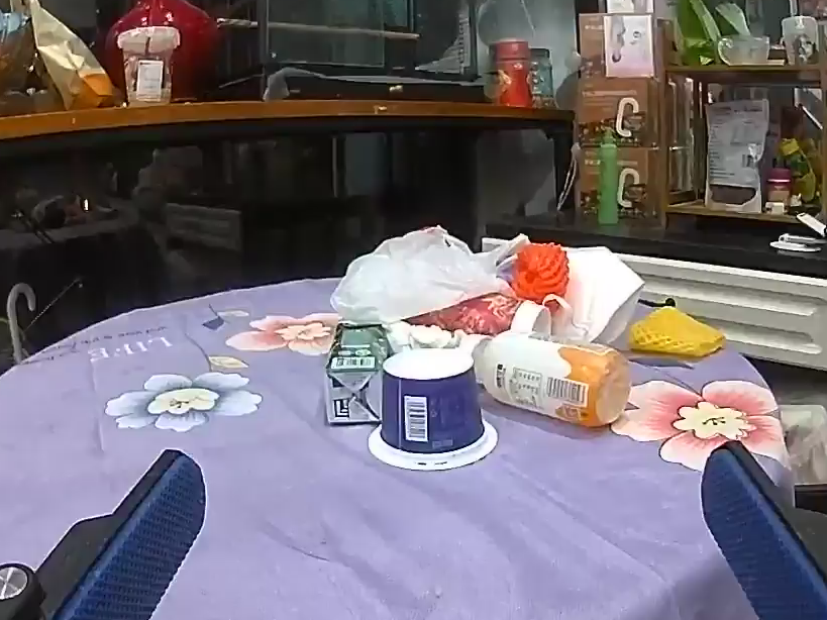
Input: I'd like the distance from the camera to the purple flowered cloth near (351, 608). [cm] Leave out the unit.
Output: 26.1
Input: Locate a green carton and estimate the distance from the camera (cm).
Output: (356, 371), 45.4 cm
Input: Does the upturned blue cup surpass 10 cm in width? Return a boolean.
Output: False
